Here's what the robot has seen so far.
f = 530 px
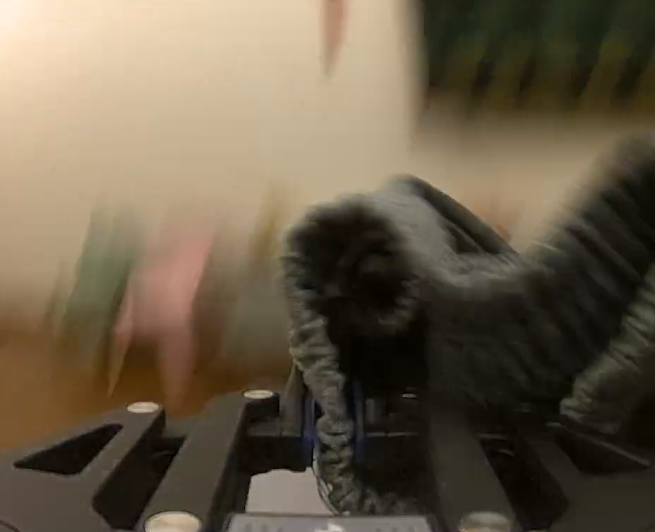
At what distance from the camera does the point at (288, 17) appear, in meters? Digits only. 1.81
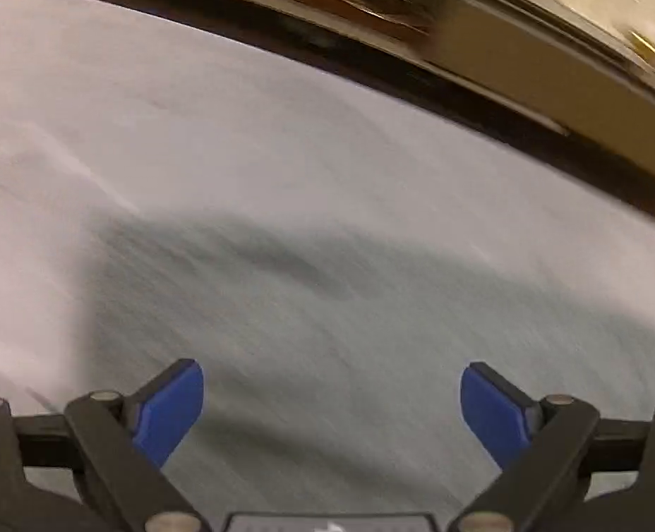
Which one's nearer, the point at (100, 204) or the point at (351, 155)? point at (100, 204)
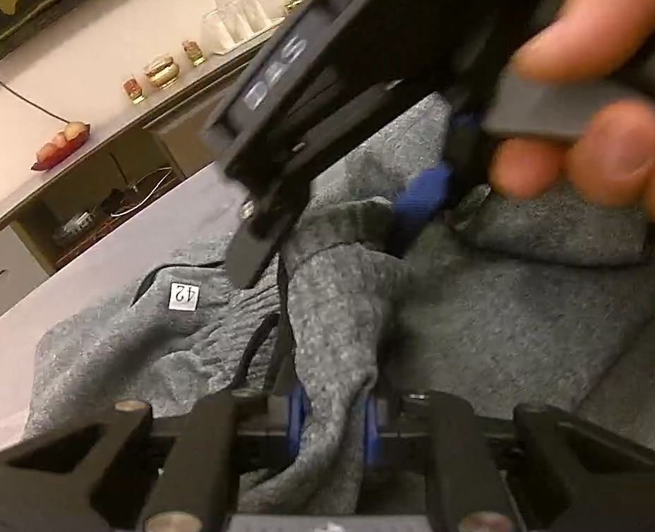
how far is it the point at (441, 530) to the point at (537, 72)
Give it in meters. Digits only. 0.10
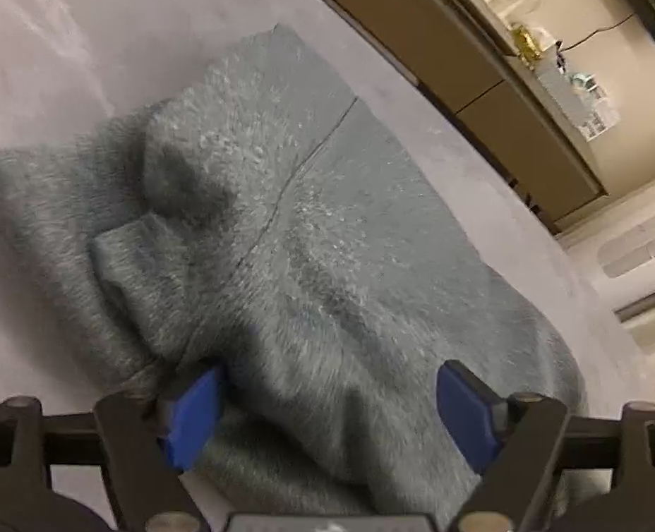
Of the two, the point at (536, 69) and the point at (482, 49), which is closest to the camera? point at (482, 49)
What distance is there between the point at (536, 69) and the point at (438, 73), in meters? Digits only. 0.45
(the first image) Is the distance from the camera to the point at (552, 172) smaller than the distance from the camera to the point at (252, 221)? yes
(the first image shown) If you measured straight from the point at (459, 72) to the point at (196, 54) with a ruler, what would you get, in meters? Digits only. 1.06
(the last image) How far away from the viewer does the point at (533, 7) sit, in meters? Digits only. 1.41
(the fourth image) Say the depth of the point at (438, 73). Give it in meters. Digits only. 1.36
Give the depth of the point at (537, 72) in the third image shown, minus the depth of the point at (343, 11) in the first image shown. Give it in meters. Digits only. -1.63
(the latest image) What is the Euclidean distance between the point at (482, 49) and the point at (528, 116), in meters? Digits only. 0.26
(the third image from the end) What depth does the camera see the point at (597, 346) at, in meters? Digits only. 0.31
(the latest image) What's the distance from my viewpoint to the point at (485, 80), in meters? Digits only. 1.35
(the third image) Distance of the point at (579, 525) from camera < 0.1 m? yes
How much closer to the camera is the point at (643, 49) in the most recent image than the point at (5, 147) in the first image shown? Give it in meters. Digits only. 0.89
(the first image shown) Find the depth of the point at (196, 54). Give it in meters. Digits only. 1.96
